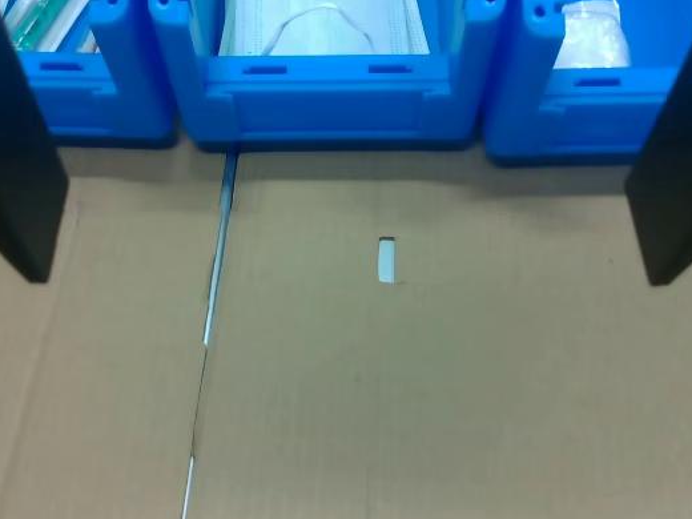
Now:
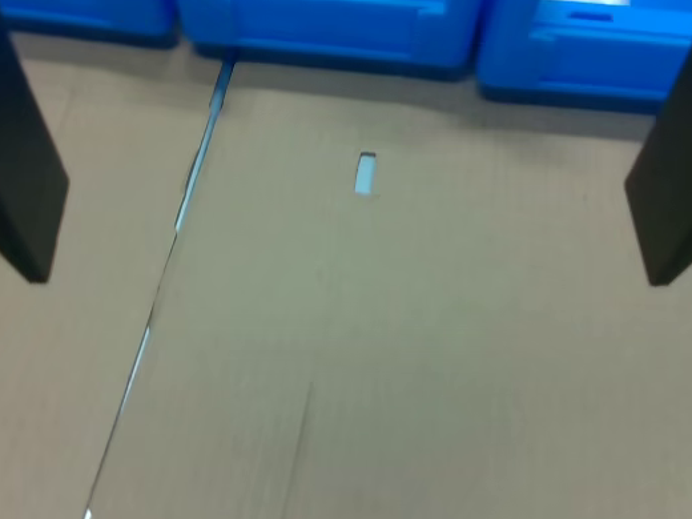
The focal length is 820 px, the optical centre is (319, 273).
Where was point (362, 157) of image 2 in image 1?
[381, 242]
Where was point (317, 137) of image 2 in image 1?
[333, 225]
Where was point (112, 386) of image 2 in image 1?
out of view
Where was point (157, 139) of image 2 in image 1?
[172, 245]
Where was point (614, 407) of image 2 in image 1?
[676, 485]
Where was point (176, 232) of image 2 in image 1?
[205, 347]
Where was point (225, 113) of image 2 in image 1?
[236, 211]
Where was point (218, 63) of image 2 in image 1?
[222, 157]
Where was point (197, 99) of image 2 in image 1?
[205, 198]
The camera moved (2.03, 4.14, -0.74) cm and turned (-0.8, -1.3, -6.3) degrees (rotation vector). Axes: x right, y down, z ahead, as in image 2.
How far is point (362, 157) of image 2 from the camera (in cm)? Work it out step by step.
Same point in image 1: (381, 242)
Lens distortion: small
Corrected for the turn = (381, 242) rotated by (0.8, 1.3, 6.3) degrees = (403, 239)
Shift in y = 239 − 157 = 82 px
Pixels from centre = 239 − 273 = -34 px
Depth = (focal length × move down − pixels from centre × move ahead) / shift = (820 × 4.14 − (-34) × (-0.74)) / 82 = (3394.8 − 25.16) / 82 = 3369.64 / 82 = 41.1 cm
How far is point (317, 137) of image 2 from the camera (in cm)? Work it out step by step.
Same point in image 1: (333, 225)
Lens distortion: small
Corrected for the turn = (333, 225) rotated by (0.8, 1.3, 6.3) degrees = (357, 216)
Shift in y = 216 − 137 = 79 px
Pixels from centre = 216 − 273 = -57 px
Depth = (focal length × move down − pixels from centre × move ahead) / shift = (820 × 4.14 − (-57) × (-0.74)) / 79 = (3394.8 − 42.18) / 79 = 3352.62 / 79 = 42.4 cm
